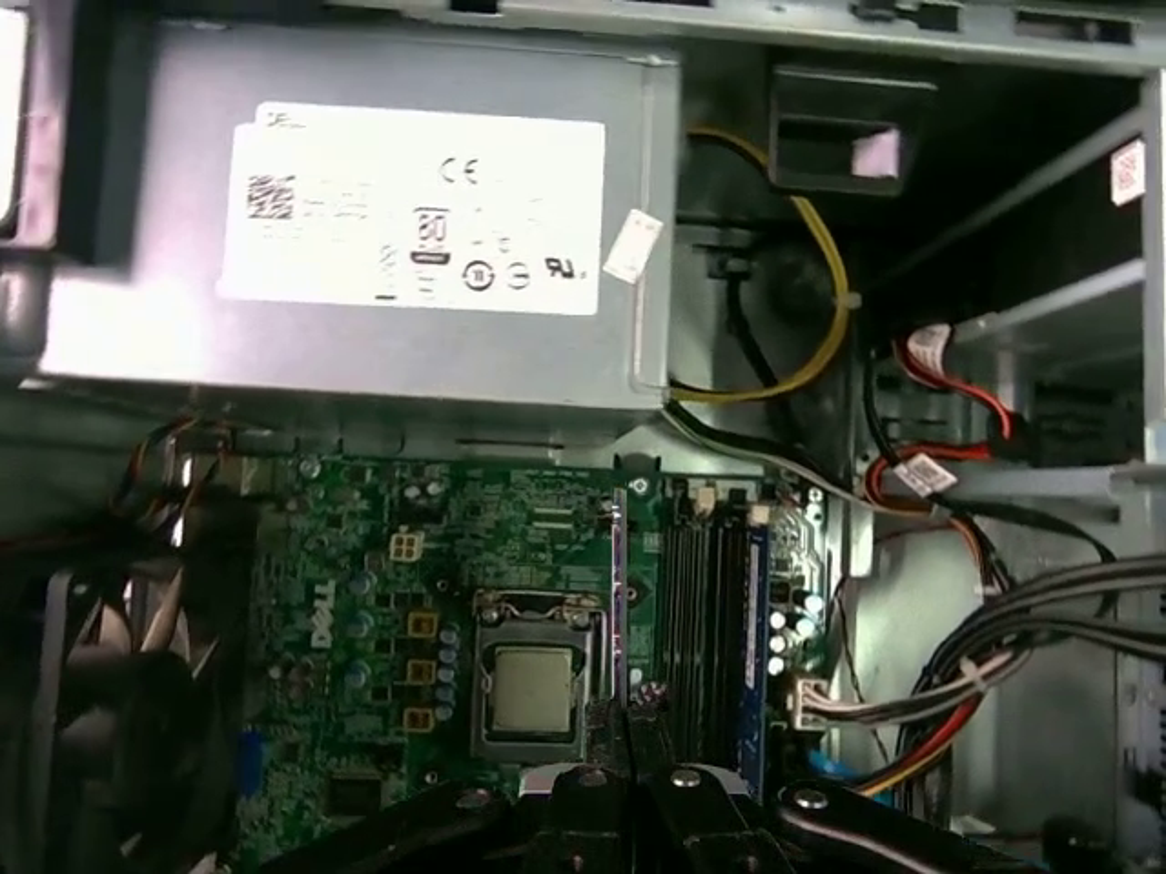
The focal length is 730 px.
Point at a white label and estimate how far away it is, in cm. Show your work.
Position in the image: (361, 208)
Edges: (231, 199), (600, 219)
Apparent span = √((600 − 231)² + (219 − 199)²) = 370 px
Real span ≈ 7.8 cm
Distance from the camera = focal length × real span / apparent span = 730 × 7.8 / 370 = 15.4 cm
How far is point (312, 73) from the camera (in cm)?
15.3
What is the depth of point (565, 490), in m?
0.292
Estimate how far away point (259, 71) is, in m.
0.152
